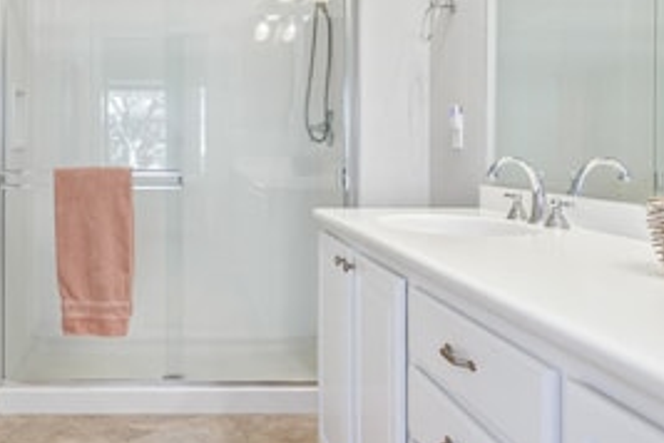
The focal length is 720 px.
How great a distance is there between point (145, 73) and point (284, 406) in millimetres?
1441

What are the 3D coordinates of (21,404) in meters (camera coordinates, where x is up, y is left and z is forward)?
(-0.72, 1.23, 2.73)

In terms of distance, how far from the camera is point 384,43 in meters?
2.81

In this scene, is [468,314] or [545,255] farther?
[545,255]

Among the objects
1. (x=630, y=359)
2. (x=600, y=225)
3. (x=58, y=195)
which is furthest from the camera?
(x=58, y=195)

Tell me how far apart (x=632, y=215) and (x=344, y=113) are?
1307mm

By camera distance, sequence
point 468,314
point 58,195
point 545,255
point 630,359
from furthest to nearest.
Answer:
point 58,195 > point 545,255 > point 468,314 > point 630,359

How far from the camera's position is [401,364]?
1596 millimetres

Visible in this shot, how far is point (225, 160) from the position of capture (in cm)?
297

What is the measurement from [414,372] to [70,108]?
1.85 metres

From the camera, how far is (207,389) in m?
2.91

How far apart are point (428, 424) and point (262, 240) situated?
170 centimetres

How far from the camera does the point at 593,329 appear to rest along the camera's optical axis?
95 centimetres

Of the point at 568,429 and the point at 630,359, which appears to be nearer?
the point at 630,359

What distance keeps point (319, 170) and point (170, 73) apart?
74 centimetres

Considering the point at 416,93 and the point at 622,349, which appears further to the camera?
the point at 416,93

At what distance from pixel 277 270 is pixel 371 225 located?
1.15 metres

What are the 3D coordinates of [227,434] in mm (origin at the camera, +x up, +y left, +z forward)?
(-768, 406, 2725)

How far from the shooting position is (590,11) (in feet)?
6.37

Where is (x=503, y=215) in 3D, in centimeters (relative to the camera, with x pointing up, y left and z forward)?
(3, -49, 235)

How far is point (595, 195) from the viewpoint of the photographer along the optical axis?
78.7 inches

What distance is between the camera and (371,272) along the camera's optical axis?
1.79 meters

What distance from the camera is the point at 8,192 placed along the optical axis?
8.71ft
